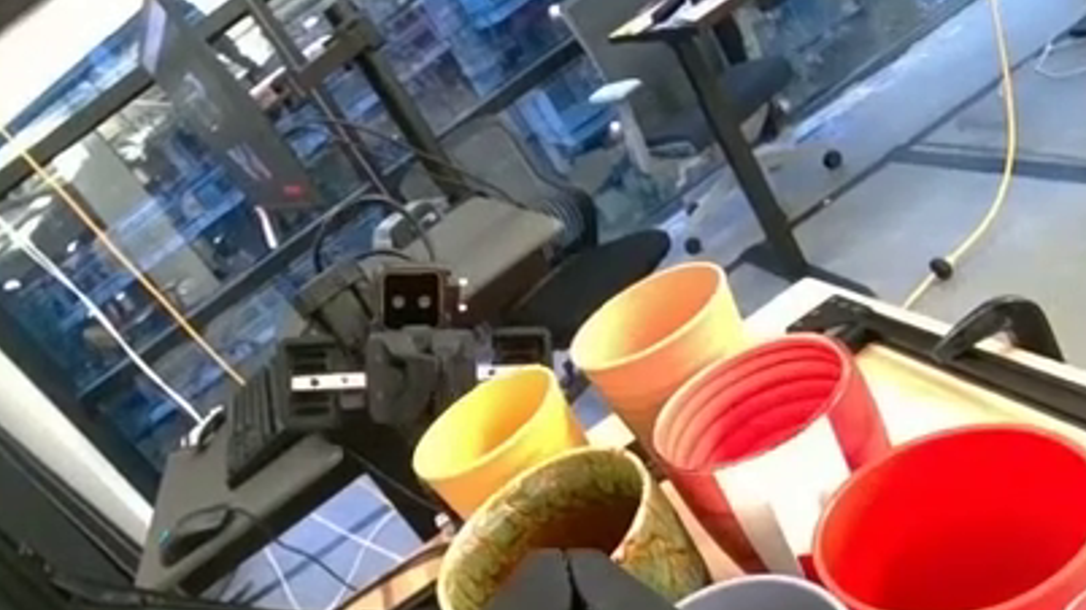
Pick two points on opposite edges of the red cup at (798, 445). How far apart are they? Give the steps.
Actual span ≈ 8.1 cm
Opposite edges: (690, 508), (873, 403)
Span in pixels = sqrt((873 - 690)^2 + (508 - 403)^2) = 211 px
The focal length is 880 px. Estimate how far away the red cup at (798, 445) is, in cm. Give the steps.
Depth = focal length * actual span / span in pixels = 880 * 8.1 / 211 = 33.8 cm
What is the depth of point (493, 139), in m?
3.48
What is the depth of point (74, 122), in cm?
336.1
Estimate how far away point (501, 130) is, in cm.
347.6
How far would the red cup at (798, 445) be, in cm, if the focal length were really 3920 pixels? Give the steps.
Depth = focal length * actual span / span in pixels = 3920 * 8.1 / 211 = 150.5 cm
